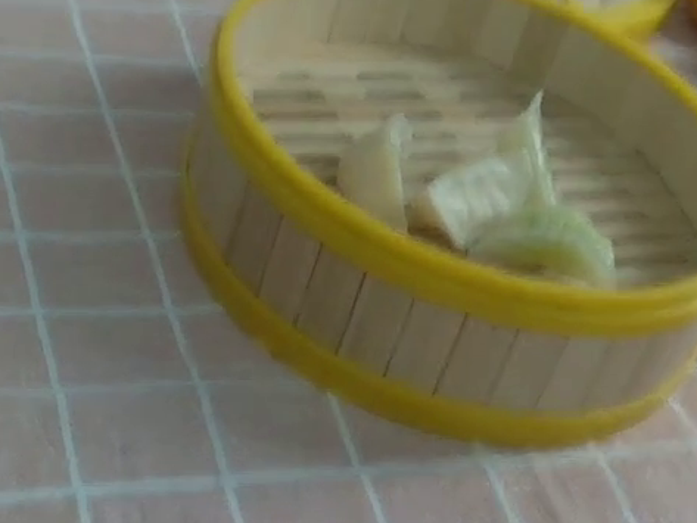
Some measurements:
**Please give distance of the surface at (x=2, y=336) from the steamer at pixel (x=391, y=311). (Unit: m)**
Looks like 0.14 m.

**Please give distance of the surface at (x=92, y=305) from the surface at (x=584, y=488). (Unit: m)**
Looks like 0.19 m.

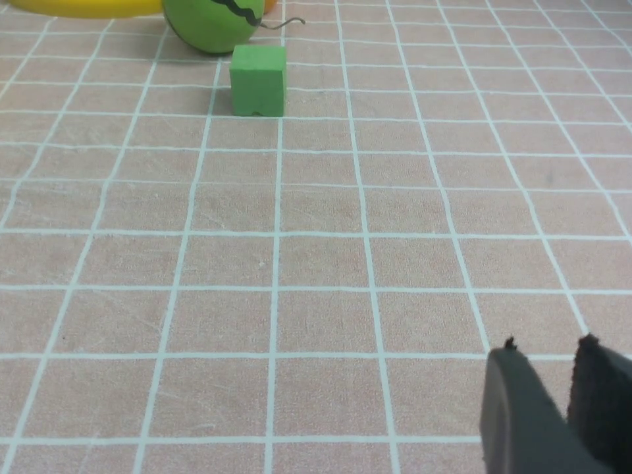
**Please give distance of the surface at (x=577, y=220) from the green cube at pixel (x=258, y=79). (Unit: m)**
Looks like 0.21 m.

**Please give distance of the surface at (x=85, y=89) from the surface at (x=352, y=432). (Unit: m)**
Looks like 0.32 m.

